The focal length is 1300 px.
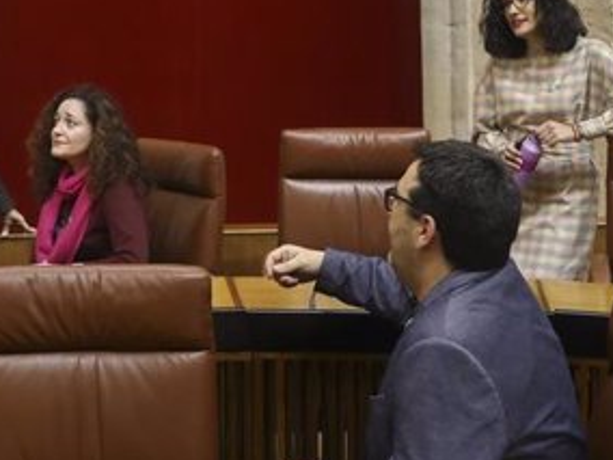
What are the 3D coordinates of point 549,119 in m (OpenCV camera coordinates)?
(0.68, -0.31, 3.75)

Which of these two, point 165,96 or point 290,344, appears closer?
point 290,344

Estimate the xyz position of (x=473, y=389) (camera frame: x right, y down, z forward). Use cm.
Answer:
(21, 20, 169)

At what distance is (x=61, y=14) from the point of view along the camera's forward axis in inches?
268

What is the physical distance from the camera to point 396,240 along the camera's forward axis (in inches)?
78.6

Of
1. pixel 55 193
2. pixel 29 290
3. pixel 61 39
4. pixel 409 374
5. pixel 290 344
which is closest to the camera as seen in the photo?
pixel 409 374

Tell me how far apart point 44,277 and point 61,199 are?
146 centimetres

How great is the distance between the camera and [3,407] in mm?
2152

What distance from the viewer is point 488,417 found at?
1685mm

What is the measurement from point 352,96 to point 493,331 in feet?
17.5

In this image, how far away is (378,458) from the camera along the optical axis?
1.92m

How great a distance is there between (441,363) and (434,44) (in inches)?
220

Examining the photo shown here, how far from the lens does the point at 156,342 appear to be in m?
2.22

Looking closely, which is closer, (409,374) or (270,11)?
(409,374)

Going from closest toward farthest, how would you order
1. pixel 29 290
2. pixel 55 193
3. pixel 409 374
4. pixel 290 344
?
pixel 409 374, pixel 29 290, pixel 290 344, pixel 55 193

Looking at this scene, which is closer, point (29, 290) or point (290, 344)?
point (29, 290)

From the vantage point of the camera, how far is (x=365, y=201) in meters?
4.16

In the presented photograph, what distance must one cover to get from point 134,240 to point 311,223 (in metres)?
0.81

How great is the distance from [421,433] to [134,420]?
66 centimetres

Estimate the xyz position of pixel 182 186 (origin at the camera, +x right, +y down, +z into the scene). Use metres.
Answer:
(-0.36, -0.12, 3.74)

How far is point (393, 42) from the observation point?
7070 mm

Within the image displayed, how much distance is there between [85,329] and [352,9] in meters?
5.06

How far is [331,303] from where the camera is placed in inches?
115
